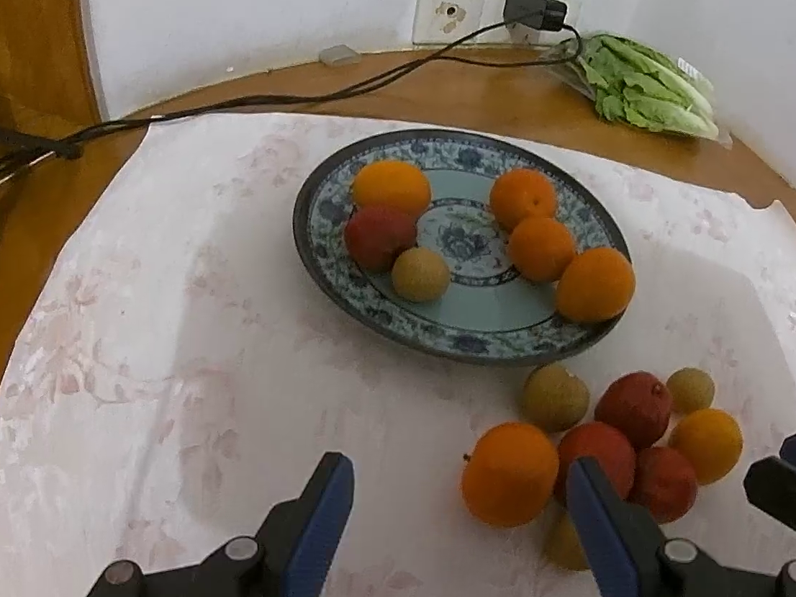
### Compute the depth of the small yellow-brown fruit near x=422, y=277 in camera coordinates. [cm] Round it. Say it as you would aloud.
Eighteen centimetres.

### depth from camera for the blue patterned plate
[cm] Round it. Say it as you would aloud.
Twenty centimetres.

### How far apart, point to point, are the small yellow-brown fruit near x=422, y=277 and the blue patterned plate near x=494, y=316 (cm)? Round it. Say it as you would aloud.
Four centimetres.

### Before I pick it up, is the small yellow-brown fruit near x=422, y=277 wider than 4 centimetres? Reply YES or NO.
NO.

